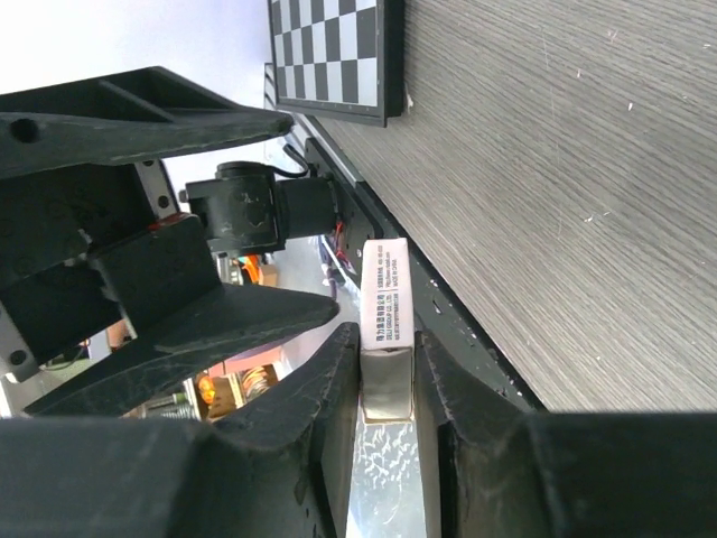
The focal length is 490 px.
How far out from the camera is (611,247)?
0.738ft

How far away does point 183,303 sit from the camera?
234 mm

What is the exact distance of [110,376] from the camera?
0.193m

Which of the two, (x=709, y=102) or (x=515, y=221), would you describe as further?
(x=515, y=221)

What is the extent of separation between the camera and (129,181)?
0.220 m

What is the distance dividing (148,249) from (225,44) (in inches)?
21.59

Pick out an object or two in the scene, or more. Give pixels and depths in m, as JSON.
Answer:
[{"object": "staple box", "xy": [385, 281], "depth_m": 0.150}]

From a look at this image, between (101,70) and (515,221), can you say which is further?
(101,70)

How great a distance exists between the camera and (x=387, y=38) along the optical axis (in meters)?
0.355

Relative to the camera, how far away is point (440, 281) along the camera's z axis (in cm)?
38.1

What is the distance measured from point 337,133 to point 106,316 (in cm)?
35.3

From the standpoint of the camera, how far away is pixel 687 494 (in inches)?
1.14

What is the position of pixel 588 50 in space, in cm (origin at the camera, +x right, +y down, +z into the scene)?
(10.9, -10.3, 22.0)

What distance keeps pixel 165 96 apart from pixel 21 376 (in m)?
0.122

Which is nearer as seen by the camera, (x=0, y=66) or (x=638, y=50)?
(x=638, y=50)

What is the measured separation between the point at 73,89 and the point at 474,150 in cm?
22.1

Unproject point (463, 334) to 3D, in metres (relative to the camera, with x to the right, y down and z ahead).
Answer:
(0.079, 0.049, 0.356)

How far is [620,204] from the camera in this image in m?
0.217
